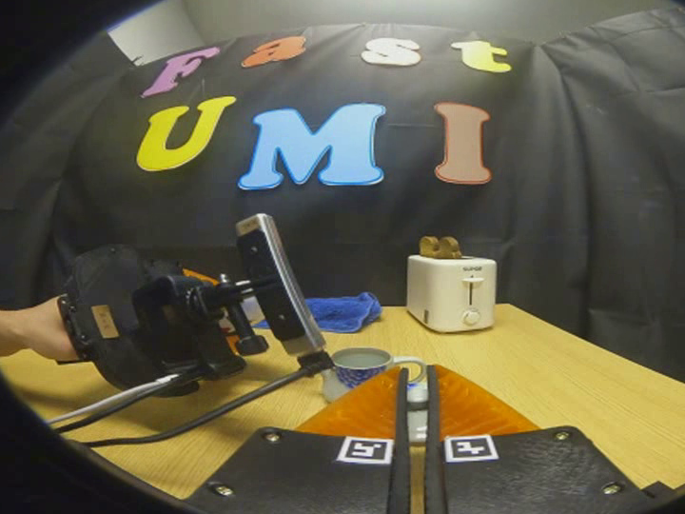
Q: From the camera, how far is the surface at (454,158)?
A: Depth: 27.5 inches.
Q: What's the camera's distance to the surface at (581,221)?
A: I'd estimate 22.3 inches.
Q: Which sits in front relative to the camera, the surface at (454,204) or the surface at (342,437)?
A: The surface at (342,437) is closest.
Q: Distance, the surface at (361,433) to the surface at (342,437)?
A: Looks like 0.4 inches.
